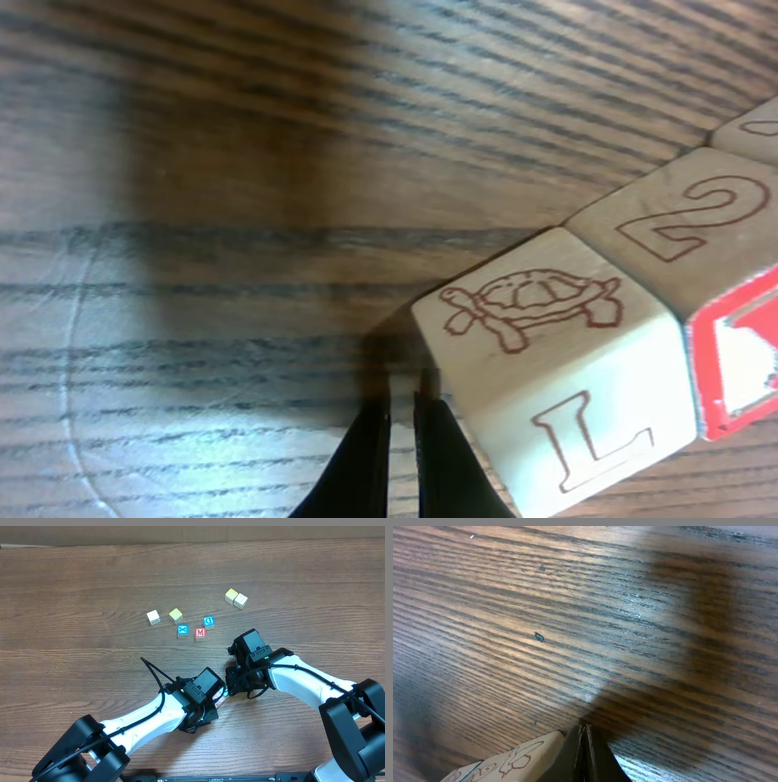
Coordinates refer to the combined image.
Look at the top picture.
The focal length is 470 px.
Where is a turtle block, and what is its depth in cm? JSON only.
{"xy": [555, 366], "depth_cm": 6.6}
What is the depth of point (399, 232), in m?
0.078
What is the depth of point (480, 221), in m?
0.081
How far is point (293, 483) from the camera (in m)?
0.100
